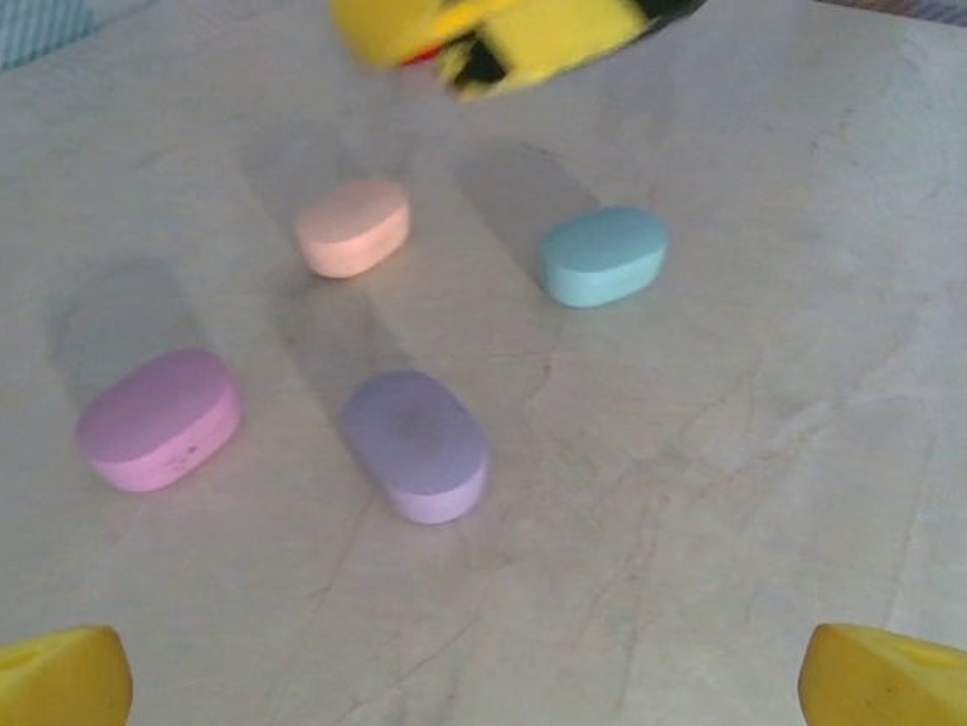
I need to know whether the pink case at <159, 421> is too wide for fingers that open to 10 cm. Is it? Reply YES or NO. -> NO
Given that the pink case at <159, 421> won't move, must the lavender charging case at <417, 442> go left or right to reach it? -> left
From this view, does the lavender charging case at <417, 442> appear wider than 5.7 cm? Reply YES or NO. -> NO
